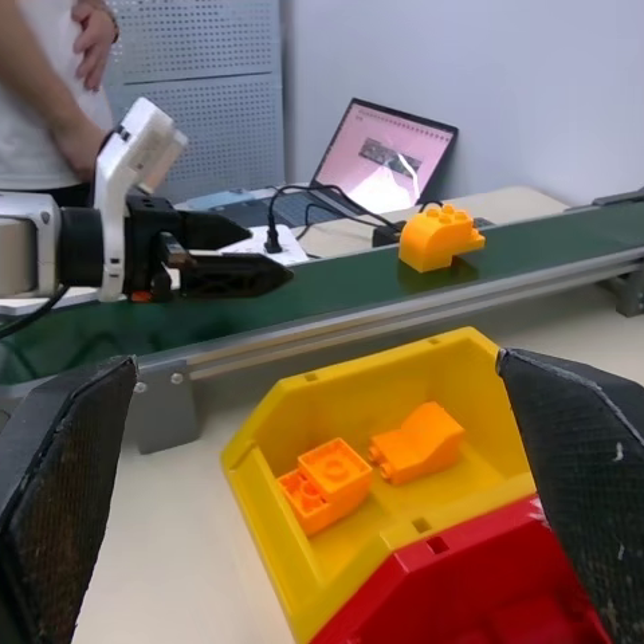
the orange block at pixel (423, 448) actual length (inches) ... 2.2
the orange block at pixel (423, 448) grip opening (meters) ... 0.034
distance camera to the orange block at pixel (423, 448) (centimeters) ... 32.4
